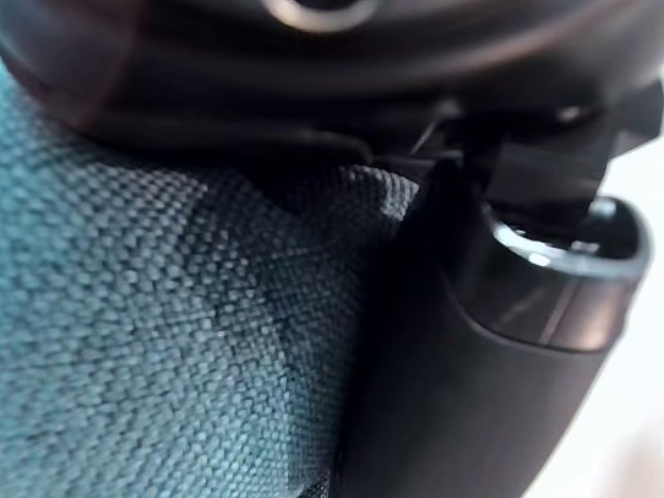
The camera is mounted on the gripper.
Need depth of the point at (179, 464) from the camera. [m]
From where the picture was taken, the point at (179, 464) is about 0.052 m away.

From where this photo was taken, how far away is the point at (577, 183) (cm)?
The point at (577, 183) lies at roughly 5.4 cm from the camera.

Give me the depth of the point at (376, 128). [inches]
Along the camera's viewing axis, the point at (376, 128) is 2.3 in out.

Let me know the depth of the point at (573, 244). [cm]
Measured from the camera, the point at (573, 244) is 5.5 cm away.

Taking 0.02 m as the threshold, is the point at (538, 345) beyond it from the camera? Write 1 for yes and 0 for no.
1

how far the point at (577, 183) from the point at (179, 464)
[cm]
The actual distance between the point at (577, 183) and the point at (179, 464) is close to 7.2 cm.

